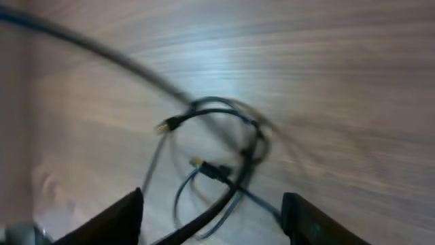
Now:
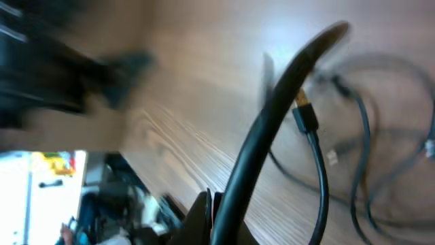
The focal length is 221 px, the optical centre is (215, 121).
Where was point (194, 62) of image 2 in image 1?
[80, 104]
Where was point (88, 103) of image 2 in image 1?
moved
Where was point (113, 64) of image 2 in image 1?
moved
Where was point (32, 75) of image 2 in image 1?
moved
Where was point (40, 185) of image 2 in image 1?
out of view
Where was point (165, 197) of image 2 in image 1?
out of view
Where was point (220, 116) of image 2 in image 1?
[115, 157]
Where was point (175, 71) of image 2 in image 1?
[64, 117]
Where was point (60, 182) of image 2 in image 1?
out of view
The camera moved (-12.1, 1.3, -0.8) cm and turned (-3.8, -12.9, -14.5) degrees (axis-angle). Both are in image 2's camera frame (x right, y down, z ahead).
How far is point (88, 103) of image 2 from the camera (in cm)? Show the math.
In image 1: it moved, so can't triangulate
Estimated depth ≈ 24.5 cm
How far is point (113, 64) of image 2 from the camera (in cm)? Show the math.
In image 1: it moved, so can't triangulate
Estimated depth ≈ 24.6 cm
